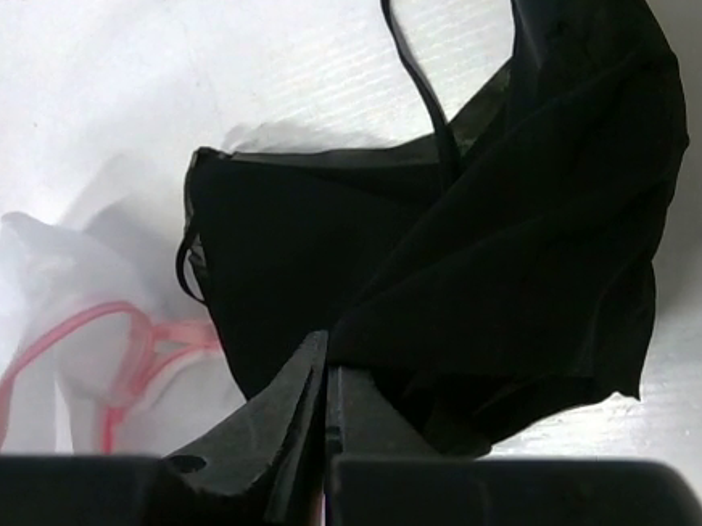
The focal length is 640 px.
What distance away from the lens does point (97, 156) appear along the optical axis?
0.366 metres

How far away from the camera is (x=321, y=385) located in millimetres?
109

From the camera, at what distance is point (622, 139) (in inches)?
7.39

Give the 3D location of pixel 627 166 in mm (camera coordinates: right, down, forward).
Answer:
(81, -28, 186)

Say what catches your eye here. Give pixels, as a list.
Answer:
- bra (519, 243)

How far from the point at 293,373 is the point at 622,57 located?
0.149 meters

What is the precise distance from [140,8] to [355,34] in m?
0.130

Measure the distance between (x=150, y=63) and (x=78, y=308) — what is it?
0.144 m

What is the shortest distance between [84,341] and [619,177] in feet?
0.974

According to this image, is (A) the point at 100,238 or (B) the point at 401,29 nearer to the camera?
(B) the point at 401,29

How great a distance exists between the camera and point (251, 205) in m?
0.301

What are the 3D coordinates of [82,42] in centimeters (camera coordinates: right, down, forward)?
(-15.1, -12.4, 35.6)

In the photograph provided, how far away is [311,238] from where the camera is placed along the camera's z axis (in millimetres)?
288

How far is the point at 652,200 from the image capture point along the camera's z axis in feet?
0.626

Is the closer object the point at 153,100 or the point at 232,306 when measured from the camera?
the point at 232,306

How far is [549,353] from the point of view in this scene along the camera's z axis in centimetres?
15.7

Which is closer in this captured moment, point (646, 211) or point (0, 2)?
point (646, 211)

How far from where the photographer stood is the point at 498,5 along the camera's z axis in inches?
9.60
